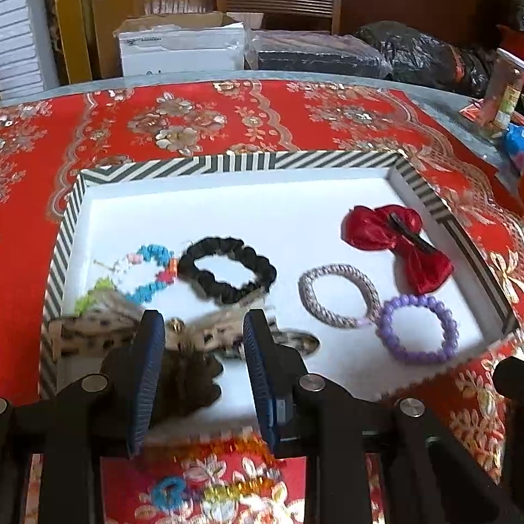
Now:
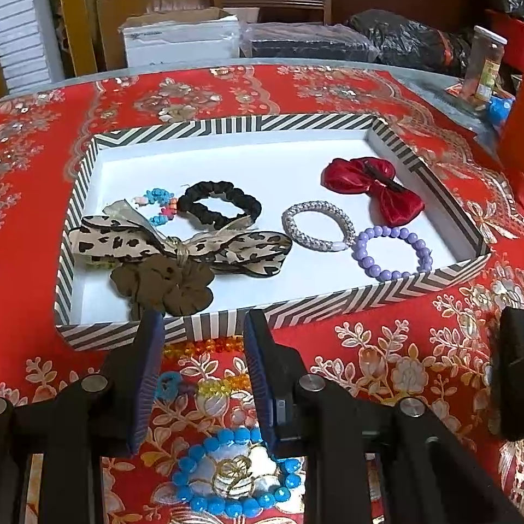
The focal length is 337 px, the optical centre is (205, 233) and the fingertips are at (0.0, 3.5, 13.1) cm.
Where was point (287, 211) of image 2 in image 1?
[305, 276]
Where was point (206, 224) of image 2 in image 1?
[212, 296]
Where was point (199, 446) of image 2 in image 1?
out of view
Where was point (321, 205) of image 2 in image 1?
[343, 269]
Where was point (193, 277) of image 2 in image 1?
[199, 373]
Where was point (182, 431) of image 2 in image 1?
out of view
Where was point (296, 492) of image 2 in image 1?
out of view
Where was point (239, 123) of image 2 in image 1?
[249, 160]
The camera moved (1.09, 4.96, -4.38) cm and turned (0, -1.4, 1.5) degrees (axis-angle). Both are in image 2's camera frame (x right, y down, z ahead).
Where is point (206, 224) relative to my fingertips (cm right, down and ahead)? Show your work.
In image 1: (212, 296)
Lens distortion: small
Corrected for the turn = (212, 296) rotated by (0, 1.4, -1.5) degrees = (222, 296)
Shift in y = 296 − 224 = 72 px
Pixels from centre = 296 − 233 = 63 px
Depth = (focal length × move down − pixels from centre × move ahead) ÷ shift = (337 × 4.96 − 63 × (-4.38)) ÷ 72 = (1671.52 − (-275.94)) ÷ 72 = 1947.46 ÷ 72 = 27.0 cm
Right of the camera = (x − centre x) × depth ÷ focal length = (206 − 205) × 27.0 ÷ 337 = 0.1 cm
Down from the camera = (y − centre y) × depth ÷ focal length = (224 − 233) × 27.0 ÷ 337 = -0.7 cm
Offset = (right, down, depth) − fingertips = (0.1, -0.7, 27.0) − (0.0, 3.5, 13.1) = (0.1, -4.2, 13.9) cm
Between the fingers? no
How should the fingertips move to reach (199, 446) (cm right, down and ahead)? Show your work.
In image 1: out of view, so can't triangulate
Estimated depth ≈ 15.9 cm
Right of the camera ≈ -0.3 cm
Down from the camera ≈ 11.8 cm
Offset = (right, down, depth) − fingertips = (-0.3, 11.8, 15.9) − (0.0, 3.5, 13.1) = (-0.3, 8.3, 2.8) cm
Between the fingers? no
